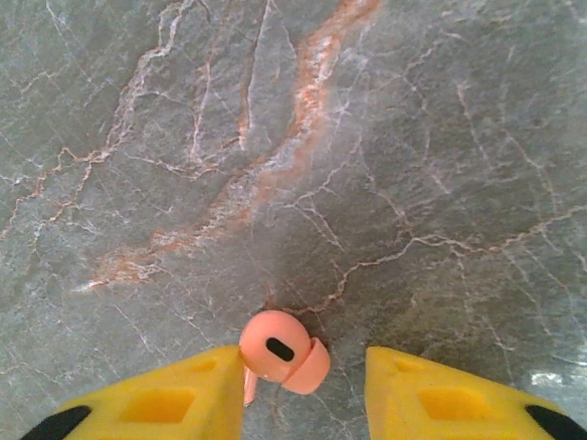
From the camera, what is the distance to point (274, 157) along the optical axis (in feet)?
0.281

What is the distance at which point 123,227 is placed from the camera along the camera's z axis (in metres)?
0.110

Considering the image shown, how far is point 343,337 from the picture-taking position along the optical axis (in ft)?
0.306

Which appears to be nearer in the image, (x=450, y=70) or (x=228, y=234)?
(x=450, y=70)

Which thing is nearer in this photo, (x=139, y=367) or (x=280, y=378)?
(x=280, y=378)

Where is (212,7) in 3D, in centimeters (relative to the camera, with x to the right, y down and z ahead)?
(-1.7, -4.4, 8.1)

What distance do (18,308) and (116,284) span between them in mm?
54

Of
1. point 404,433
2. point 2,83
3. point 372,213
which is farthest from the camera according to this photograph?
point 2,83

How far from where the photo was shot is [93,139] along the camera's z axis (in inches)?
4.10

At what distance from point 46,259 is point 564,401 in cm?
14.5

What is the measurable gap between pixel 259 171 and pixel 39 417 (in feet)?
0.496

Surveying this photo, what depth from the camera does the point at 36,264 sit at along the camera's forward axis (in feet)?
0.429

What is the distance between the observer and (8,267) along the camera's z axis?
13.7 centimetres

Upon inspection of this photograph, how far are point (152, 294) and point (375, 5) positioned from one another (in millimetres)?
93

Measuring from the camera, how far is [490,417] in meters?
0.062

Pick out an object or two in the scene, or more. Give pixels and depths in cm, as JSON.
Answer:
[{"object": "salmon-pink earbud", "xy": [279, 352], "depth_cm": 8.9}]

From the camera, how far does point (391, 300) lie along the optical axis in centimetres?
8.6

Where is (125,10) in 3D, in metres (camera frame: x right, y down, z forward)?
(-0.038, -0.048, 0.089)
